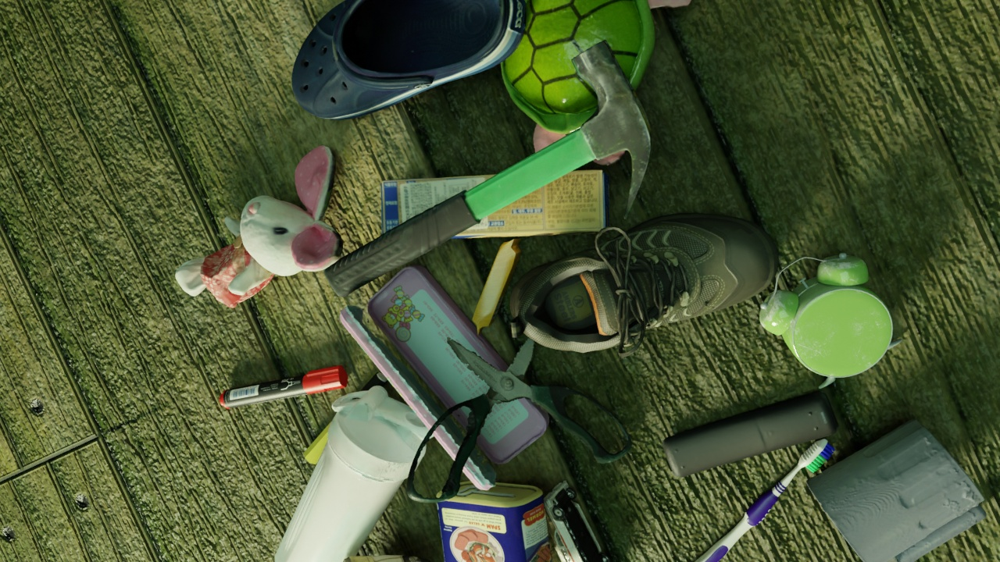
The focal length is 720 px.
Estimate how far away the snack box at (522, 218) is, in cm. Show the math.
Edge pixels: (380, 214), (606, 202)
True size across the line of sight ≈ 20.9 cm
Size in pixels = √((606 − 380)² + (214 − 202)²) = 226 px
Depth = focal length × true size ÷ size in pixels = 720 × 20.9 ÷ 226 = 66.6 cm
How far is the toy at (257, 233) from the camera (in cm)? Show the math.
Edge pixels: (177, 281), (333, 156)
True size across the line of sight ≈ 19.5 cm
Size in pixels = √((333 − 177)² + (281 − 156)²) = 200 px
Depth = focal length × true size ÷ size in pixels = 720 × 19.5 ÷ 200 = 70.2 cm
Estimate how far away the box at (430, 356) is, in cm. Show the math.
Edge pixels: (380, 288), (517, 455)
True size across the line of sight ≈ 20.3 cm
Size in pixels = √((517 − 380)² + (455 − 288)²) = 216 px
Depth = focal length × true size ÷ size in pixels = 720 × 20.3 ÷ 216 = 67.7 cm
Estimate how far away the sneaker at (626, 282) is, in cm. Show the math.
Edge pixels: (512, 331), (754, 225)
True size across the line of sight ≈ 21.9 cm
Size in pixels = √((754 − 512)² + (331 − 225)²) = 264 px
Depth = focal length × true size ÷ size in pixels = 720 × 21.9 ÷ 264 = 59.7 cm
